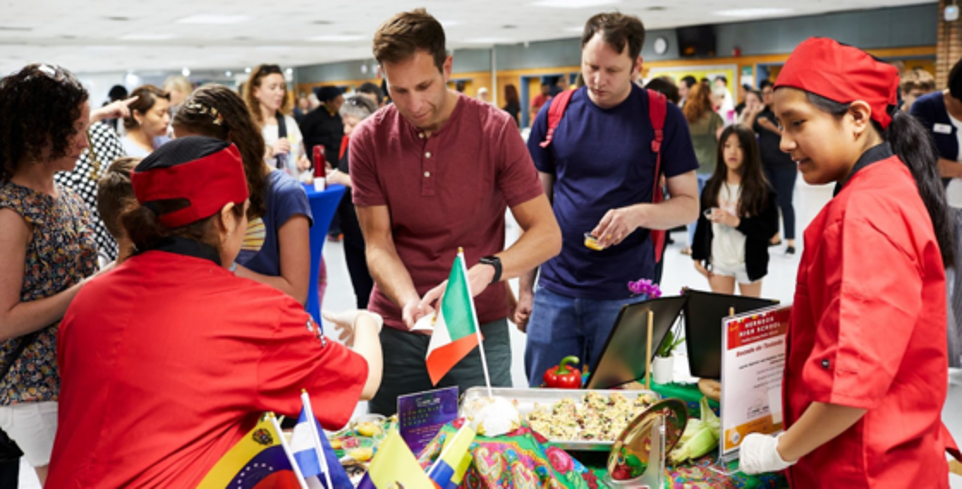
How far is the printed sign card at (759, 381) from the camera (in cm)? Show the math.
Endpoints: (743, 313), (734, 453)
Physical size ~ 32.4 cm
Apparent size = sqrt((743 - 734)**2 + (453 - 313)**2) = 140 px
Focal length ~ 810 px
Depth = focal length * physical size / apparent size = 810 * 32.4 / 140 = 187.5 cm
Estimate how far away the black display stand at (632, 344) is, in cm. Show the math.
Endpoints: (586, 387), (686, 297)
Physical size ~ 37.9 cm
Apparent size = sqrt((686 - 586)**2 + (387 - 297)**2) = 135 px
Depth = focal length * physical size / apparent size = 810 * 37.9 / 135 = 227.4 cm
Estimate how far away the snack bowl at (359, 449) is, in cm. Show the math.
Endpoints: (343, 448), (374, 448)
Physical size ~ 7.5 cm
Apparent size = 374 - 343 = 31 px
Depth = focal length * physical size / apparent size = 810 * 7.5 / 31 = 196.0 cm
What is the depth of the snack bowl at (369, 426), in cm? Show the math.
Endpoints: (352, 428), (385, 428)
Physical size ~ 8.4 cm
Apparent size = 385 - 352 = 33 px
Depth = focal length * physical size / apparent size = 810 * 8.4 / 33 = 206.2 cm
